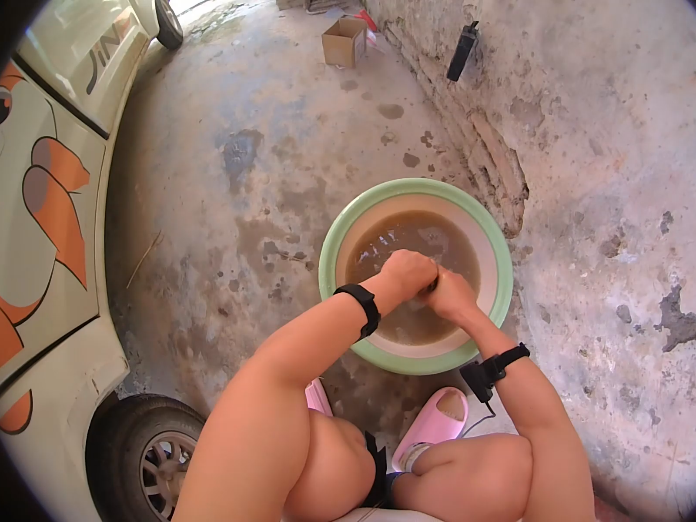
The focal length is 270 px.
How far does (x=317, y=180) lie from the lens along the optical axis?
0.650 meters

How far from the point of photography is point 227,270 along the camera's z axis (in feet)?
2.055

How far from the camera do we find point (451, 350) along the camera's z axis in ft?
1.487

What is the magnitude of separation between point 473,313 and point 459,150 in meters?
0.469

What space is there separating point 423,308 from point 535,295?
26.1 cm

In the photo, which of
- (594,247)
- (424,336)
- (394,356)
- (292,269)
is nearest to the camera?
(594,247)

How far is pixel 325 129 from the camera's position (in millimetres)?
679

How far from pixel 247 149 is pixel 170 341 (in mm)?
579

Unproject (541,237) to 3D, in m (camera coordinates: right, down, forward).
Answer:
(0.369, -0.044, 0.416)

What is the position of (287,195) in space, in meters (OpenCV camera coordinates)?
(-0.153, -0.164, 0.649)

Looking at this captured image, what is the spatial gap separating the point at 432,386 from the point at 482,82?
0.668m

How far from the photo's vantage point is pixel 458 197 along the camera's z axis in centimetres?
49.2

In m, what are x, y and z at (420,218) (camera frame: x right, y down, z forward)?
(0.157, -0.093, 0.564)

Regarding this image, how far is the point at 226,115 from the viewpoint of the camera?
2.325 ft

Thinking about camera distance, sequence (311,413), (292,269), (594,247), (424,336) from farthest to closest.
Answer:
(292,269), (424,336), (594,247), (311,413)

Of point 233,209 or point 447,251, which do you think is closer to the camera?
point 447,251

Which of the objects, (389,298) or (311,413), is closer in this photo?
(311,413)

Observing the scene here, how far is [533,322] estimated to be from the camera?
511mm

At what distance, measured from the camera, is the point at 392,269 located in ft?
1.269

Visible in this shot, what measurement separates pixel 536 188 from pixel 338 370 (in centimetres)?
55.5

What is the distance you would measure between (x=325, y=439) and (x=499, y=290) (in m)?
0.419

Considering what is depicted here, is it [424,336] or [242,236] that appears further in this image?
[242,236]

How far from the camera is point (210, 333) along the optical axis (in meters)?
0.602
